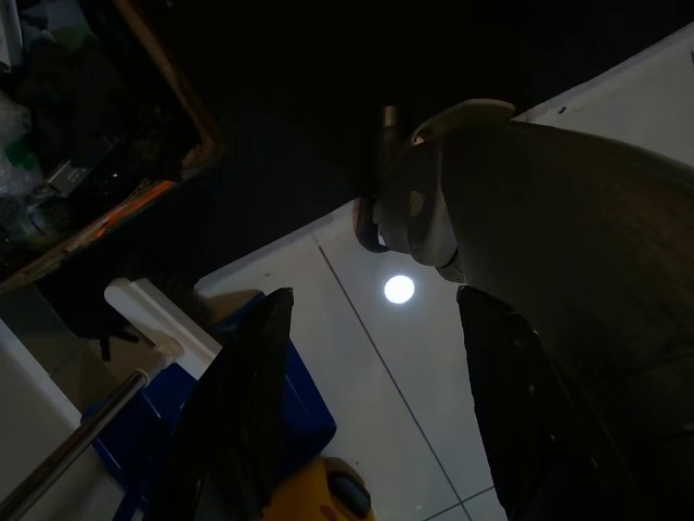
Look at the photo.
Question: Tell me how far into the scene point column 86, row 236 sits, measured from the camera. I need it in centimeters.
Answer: approximately 46.7 cm

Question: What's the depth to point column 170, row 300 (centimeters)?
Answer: approximately 62.0 cm

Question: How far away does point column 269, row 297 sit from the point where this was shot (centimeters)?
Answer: approximately 10.6 cm

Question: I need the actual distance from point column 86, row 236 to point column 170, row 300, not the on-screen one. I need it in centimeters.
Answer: approximately 17.6 cm

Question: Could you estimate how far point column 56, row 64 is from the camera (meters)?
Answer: approximately 0.454 m

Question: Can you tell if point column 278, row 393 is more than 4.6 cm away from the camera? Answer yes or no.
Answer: yes

